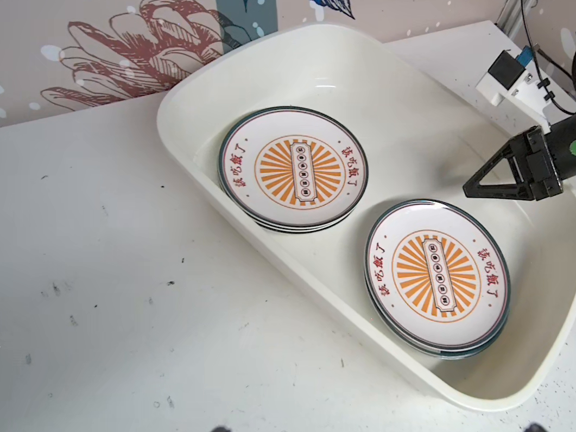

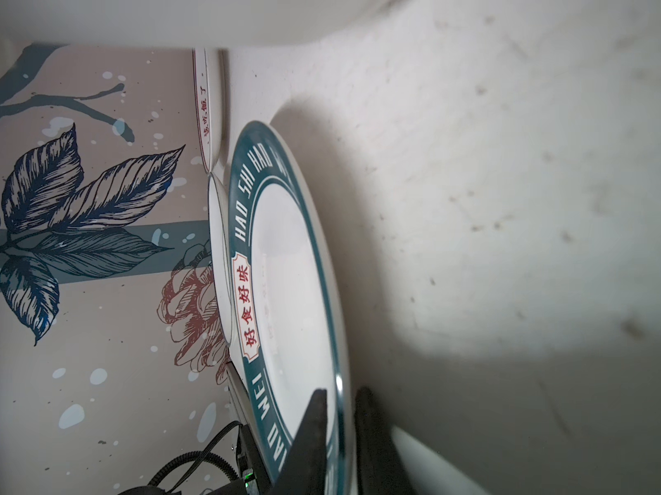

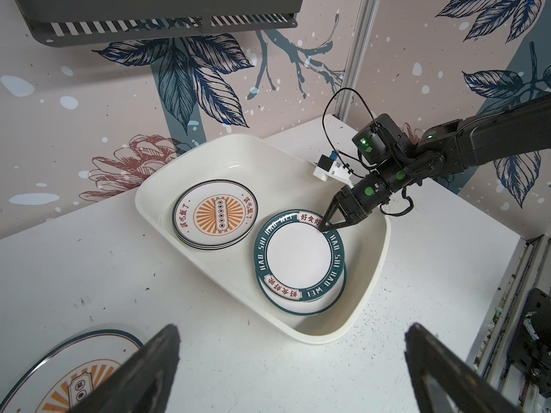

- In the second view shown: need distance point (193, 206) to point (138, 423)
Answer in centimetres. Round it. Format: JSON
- {"answer_cm": 37}
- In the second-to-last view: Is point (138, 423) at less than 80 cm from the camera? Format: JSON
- {"answer": true}
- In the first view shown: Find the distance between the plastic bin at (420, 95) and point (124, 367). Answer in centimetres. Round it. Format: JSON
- {"answer_cm": 45}
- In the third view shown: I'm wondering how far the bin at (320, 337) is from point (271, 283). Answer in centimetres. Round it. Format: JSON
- {"answer_cm": 14}
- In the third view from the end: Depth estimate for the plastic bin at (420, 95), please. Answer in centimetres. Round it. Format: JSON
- {"answer_cm": 49}
